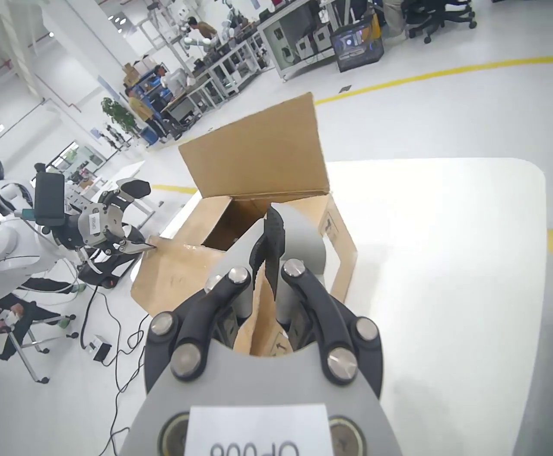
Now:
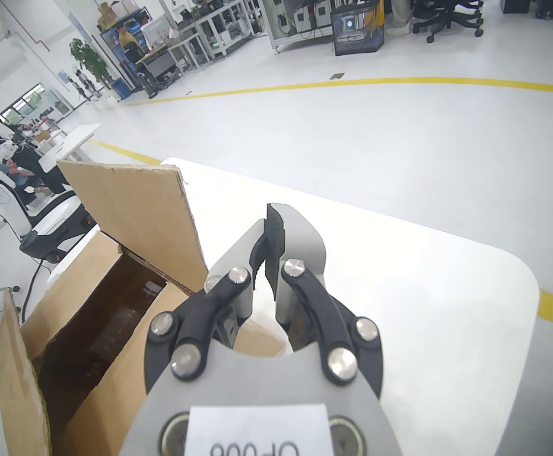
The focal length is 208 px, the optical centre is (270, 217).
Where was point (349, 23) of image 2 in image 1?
[348, 42]
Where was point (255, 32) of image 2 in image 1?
[262, 67]
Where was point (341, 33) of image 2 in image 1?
[343, 52]
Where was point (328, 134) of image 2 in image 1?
[346, 139]
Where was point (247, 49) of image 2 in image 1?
[256, 83]
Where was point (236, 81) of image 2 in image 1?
[251, 111]
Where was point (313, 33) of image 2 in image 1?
[316, 57]
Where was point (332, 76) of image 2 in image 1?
[340, 90]
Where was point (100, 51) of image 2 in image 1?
[128, 106]
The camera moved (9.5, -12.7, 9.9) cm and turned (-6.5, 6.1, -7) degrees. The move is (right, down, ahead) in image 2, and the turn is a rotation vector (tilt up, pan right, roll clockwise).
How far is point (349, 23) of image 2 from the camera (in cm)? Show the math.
Match in image 1: (348, 42)
Lens distortion: too large to triangulate
Estimated depth ≈ 208.9 cm
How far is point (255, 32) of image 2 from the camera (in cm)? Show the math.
Match in image 1: (262, 67)
Lens distortion: too large to triangulate
Estimated depth ≈ 422.9 cm
